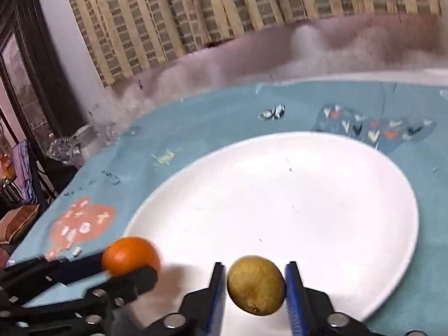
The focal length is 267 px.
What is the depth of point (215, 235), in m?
0.255
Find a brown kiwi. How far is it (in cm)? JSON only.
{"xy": [255, 284], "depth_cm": 11.1}
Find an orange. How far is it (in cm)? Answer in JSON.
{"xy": [130, 255], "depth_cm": 16.5}
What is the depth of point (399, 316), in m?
0.145
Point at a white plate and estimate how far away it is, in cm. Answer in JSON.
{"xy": [304, 201], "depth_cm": 25.4}
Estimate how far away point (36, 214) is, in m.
1.363
